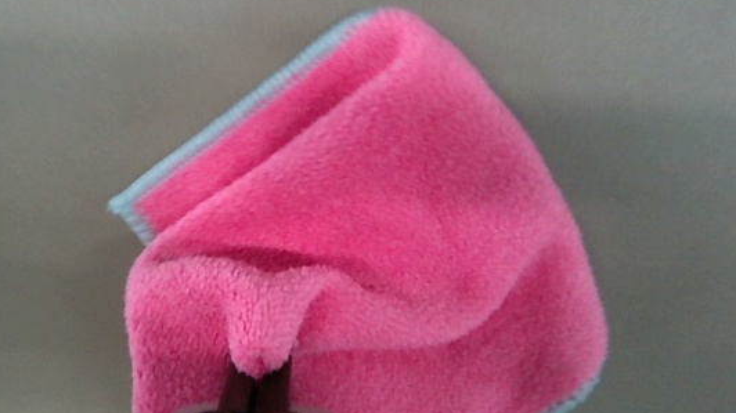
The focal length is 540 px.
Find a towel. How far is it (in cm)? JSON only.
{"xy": [368, 224], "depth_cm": 16.1}
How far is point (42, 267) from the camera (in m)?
0.194
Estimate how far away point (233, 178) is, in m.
0.173
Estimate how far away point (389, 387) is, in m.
0.168
